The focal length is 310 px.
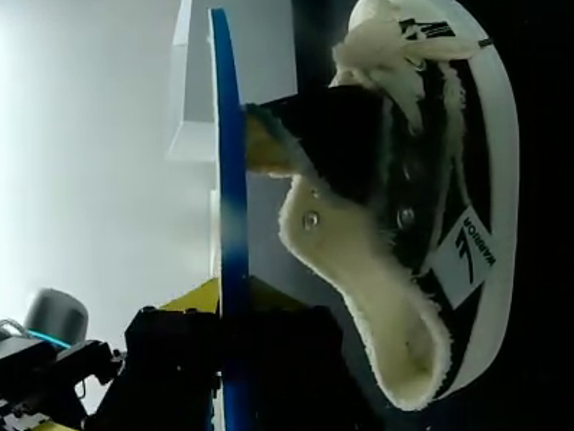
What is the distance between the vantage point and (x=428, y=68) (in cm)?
12.0

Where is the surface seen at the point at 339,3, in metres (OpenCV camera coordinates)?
(0.063, -0.215, 0.260)

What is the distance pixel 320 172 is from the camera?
104 millimetres

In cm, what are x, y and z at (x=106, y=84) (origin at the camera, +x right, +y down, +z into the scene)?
(-88.6, -63.5, 121.7)

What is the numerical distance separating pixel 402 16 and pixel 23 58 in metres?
1.790

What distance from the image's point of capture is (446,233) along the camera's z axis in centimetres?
11.7

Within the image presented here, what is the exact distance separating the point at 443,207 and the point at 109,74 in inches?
63.24

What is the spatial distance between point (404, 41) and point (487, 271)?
0.365ft

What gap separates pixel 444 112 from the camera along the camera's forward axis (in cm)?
11.8

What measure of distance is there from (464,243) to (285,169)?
0.306 ft

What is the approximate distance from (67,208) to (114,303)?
20.85 inches

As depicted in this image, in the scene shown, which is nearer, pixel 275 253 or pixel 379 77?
pixel 379 77

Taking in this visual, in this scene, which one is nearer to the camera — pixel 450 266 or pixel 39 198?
pixel 450 266

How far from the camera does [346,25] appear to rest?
0.841ft

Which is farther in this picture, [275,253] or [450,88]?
[275,253]

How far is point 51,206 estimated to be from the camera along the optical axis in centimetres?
115.6

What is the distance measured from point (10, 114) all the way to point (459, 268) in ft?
5.787

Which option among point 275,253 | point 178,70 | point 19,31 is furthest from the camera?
point 19,31

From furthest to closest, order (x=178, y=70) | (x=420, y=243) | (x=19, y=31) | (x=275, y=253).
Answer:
(x=19, y=31), (x=178, y=70), (x=275, y=253), (x=420, y=243)

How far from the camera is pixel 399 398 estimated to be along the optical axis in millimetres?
148

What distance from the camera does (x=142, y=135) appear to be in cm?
133.2

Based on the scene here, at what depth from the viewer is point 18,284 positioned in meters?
1.087

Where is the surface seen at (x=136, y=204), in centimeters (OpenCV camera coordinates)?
(-72.1, -3.9, 135.0)
